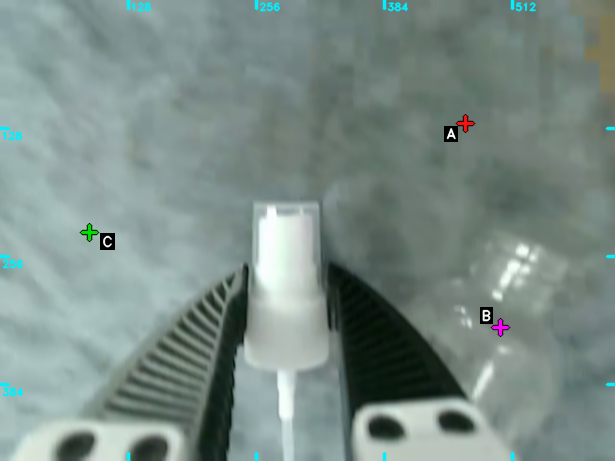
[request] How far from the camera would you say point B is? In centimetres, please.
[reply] 13.5 centimetres
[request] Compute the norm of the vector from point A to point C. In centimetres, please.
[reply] 11.1 centimetres
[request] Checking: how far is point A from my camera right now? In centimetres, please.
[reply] 11.6 centimetres
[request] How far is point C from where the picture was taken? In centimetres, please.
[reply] 12.7 centimetres
